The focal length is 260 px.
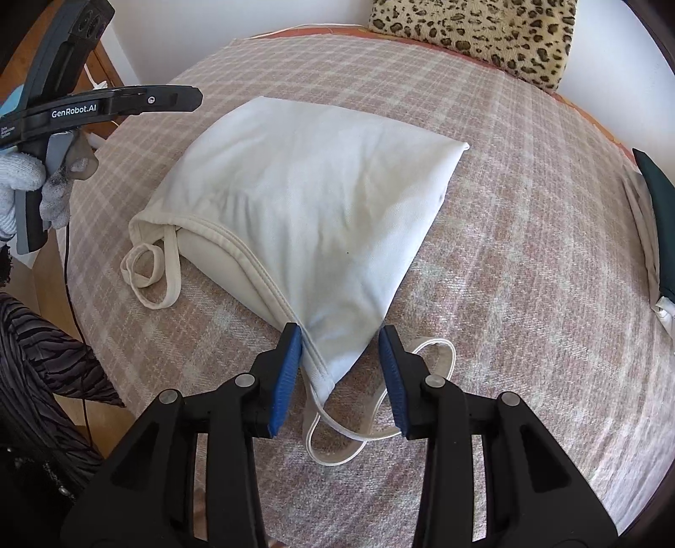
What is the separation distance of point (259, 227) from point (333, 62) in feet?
0.927

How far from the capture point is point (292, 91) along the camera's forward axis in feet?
0.784

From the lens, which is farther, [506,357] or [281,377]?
[506,357]

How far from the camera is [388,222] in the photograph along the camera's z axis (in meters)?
0.136

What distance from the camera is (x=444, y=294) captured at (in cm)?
13.2

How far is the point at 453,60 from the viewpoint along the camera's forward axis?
26.8 cm

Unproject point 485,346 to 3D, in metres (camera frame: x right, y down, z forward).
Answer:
(0.077, 0.042, 0.118)

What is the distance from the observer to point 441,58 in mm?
269

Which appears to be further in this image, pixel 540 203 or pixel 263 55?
pixel 263 55

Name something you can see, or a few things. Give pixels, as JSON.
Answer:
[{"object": "leopard cushion", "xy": [476, 30]}]

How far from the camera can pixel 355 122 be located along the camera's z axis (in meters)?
0.175

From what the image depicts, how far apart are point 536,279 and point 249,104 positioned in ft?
0.937

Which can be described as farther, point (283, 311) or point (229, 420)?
point (283, 311)

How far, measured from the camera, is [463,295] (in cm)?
13.0

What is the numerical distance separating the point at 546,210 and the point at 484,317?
0.358 ft

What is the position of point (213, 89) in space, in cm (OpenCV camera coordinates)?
(-18.1, -25.8, 28.1)

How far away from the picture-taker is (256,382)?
7.5cm

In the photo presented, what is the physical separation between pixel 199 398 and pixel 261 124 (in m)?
0.210
